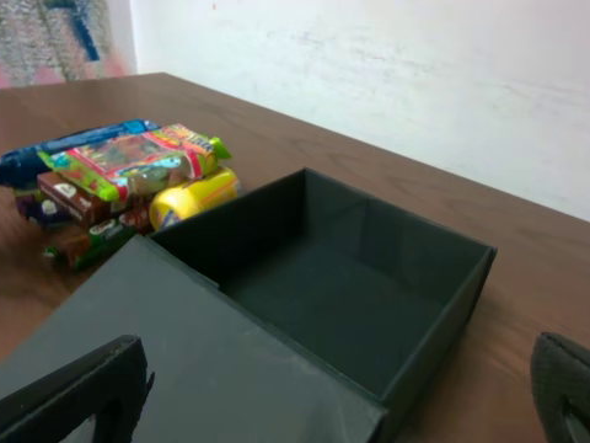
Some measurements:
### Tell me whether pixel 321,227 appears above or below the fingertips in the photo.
Above

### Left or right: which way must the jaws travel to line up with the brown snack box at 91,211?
Left

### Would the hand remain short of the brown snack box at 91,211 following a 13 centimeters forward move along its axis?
Yes

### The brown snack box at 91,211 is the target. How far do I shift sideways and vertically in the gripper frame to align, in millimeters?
211 millimeters left, then 65 millimeters down

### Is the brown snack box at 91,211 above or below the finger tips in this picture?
Above

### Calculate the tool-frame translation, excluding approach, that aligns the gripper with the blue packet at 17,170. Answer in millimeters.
306 millimeters left, then 44 millimeters down

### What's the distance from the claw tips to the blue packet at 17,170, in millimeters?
Around 427 millimeters

